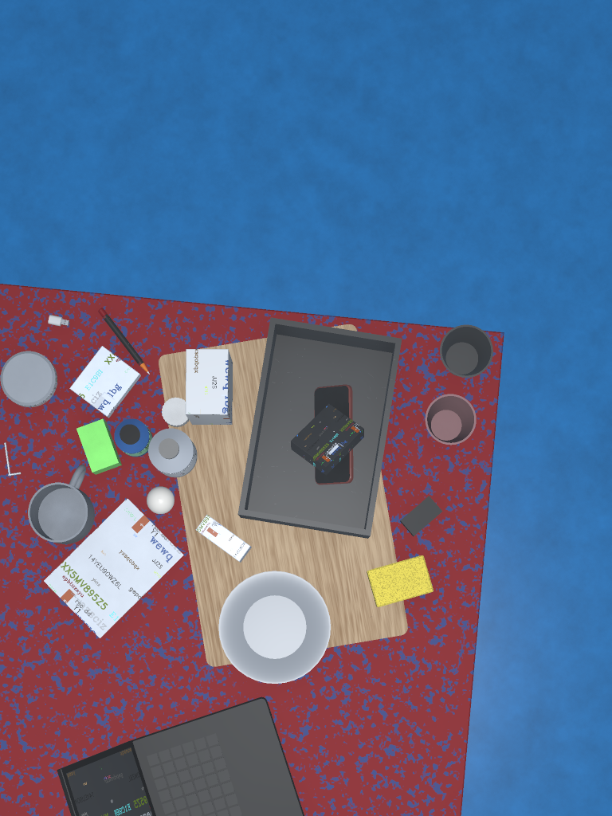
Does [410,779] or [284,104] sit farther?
[284,104]

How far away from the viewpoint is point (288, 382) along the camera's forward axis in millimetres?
3091

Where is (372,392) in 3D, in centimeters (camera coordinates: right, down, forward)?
(10.4, -2.4, 308.9)

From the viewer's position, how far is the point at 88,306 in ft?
10.193

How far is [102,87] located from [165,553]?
1.369 metres

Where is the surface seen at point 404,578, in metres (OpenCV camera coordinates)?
(0.150, 0.261, 3.025)

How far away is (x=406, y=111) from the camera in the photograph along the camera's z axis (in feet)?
13.378

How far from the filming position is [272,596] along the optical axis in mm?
3057

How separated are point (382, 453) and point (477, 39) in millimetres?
1422

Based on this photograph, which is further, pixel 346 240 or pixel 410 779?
pixel 346 240

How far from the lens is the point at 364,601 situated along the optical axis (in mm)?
3060

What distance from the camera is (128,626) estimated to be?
10.033 ft

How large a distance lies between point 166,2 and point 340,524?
1.490 metres

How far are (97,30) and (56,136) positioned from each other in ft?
0.780

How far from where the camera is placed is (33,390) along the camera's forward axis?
3.059 meters

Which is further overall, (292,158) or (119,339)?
(292,158)

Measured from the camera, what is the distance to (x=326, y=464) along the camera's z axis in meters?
2.937
